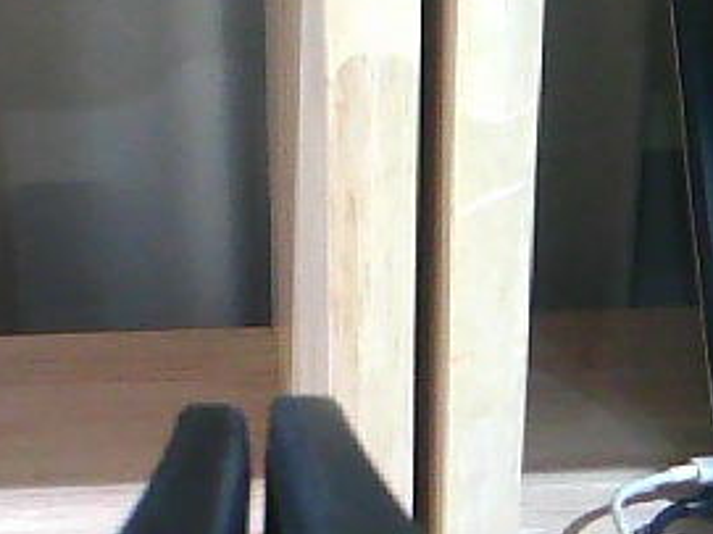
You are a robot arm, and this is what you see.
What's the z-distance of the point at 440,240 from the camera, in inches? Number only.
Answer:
10.4
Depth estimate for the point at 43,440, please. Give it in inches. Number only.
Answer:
19.8
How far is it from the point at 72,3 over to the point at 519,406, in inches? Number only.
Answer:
15.4
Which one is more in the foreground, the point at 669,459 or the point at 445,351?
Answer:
point at 445,351
